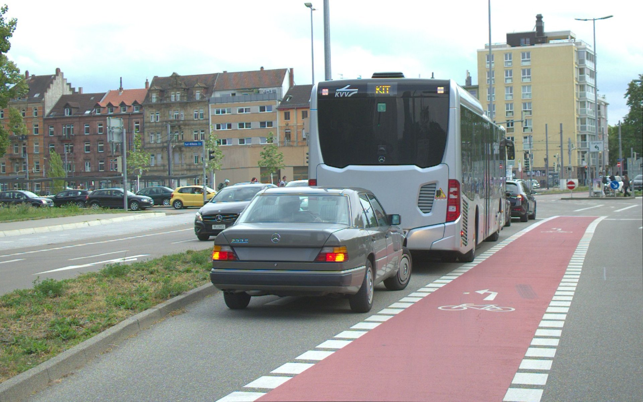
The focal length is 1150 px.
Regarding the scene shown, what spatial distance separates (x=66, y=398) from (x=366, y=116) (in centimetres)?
1126

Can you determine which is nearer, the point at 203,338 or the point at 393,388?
the point at 393,388

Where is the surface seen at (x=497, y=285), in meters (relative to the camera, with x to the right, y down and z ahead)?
(2.62, 1.30, 16.90)

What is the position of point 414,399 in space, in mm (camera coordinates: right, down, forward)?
(665, 1408, 8019)

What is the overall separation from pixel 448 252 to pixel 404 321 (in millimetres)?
7139

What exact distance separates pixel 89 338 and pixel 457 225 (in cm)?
905

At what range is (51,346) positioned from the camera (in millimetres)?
9762

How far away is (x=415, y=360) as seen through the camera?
9.77m

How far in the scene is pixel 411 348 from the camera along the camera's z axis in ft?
34.7

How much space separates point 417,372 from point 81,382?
2643mm

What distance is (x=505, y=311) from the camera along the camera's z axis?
1351 centimetres

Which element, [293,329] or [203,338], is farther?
[293,329]

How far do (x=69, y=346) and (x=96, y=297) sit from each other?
12.7 feet

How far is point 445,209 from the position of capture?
18359 millimetres

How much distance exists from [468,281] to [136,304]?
626 cm

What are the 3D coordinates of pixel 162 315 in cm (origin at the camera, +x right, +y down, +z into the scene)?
(-166, 124, 1212)

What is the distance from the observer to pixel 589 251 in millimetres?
24719

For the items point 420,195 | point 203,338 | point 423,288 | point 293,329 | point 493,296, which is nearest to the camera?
point 203,338

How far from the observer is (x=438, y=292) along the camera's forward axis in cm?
1581

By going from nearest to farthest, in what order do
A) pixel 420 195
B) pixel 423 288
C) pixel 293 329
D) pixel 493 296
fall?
pixel 293 329, pixel 493 296, pixel 423 288, pixel 420 195

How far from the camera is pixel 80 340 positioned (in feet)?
33.6

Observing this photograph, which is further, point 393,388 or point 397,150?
point 397,150

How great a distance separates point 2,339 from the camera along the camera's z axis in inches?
415
